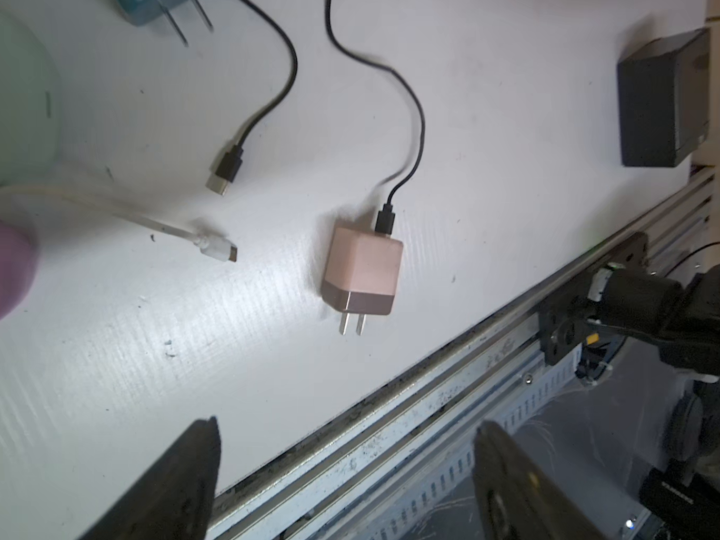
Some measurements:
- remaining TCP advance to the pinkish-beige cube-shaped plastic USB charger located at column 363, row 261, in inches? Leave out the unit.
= 4.7
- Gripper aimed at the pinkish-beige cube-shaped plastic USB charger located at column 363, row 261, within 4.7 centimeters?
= Yes.
